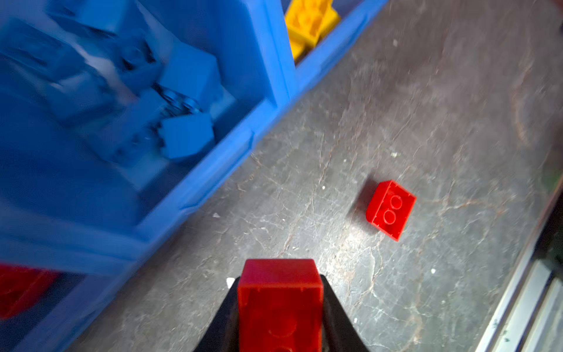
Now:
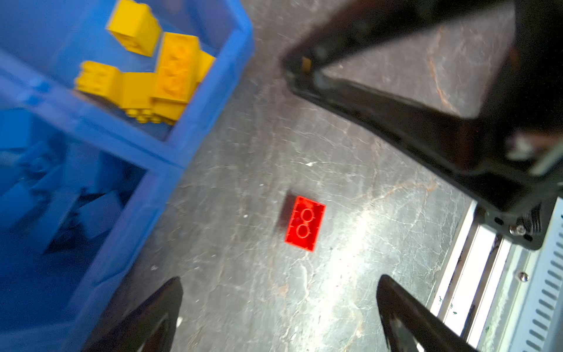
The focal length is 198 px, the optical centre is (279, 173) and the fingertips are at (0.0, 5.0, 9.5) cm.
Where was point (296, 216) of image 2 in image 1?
[385, 200]
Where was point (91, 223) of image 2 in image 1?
[174, 140]
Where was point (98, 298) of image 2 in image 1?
[173, 225]
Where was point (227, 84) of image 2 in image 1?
[344, 47]
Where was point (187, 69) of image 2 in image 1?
[320, 14]
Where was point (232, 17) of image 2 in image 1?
out of view
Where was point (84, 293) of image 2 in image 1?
[166, 213]
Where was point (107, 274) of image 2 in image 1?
[189, 201]
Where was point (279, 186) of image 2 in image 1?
[362, 167]
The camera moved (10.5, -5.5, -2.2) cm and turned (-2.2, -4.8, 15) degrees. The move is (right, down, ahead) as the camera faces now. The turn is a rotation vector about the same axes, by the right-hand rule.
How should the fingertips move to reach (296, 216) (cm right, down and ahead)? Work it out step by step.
Match in image 1: (385, 200)
Lens distortion: small
Corrected for the turn = (385, 200) rotated by (2.2, 4.8, -15) degrees = (410, 162)
Shift in x = 410 - 296 = 114 px
Pixels from centre = 410 - 279 = 131 px
Depth = (focal length × move right - pixels from centre × move ahead) / shift = (198 × 10.5 - 131 × (-2.2)) / 114 = (2079 - (-288.2)) / 114 = 2367.2 / 114 = 20.8 cm
Right of the camera ≈ 1.8 cm
Down from the camera ≈ 4.2 cm
Offset = (right, down, depth) - fingertips = (1.8, 4.2, 20.8) - (0.0, 5.0, 9.5) = (1.8, -0.8, 11.3) cm
Is that point where the fingertips would close? no
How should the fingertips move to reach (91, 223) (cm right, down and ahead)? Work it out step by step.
Match in image 1: (174, 140)
Lens distortion: small
Corrected for the turn = (174, 140) rotated by (2.2, 4.8, -15) degrees = (188, 159)
Shift in x = 188 - 91 = 97 px
Pixels from centre = 188 - 279 = -91 px
Depth = (focal length × move right - pixels from centre × move ahead) / shift = (198 × 10.5 - (-91) × (-2.2)) / 97 = (2079 - 200.2) / 97 = 1878.8 / 97 = 19.4 cm
Right of the camera ≈ -18.6 cm
Down from the camera ≈ 4.5 cm
Offset = (right, down, depth) - fingertips = (-18.6, 4.5, 19.4) - (0.0, 5.0, 9.5) = (-18.6, -0.5, 9.9) cm
Is that point where the fingertips would close? no
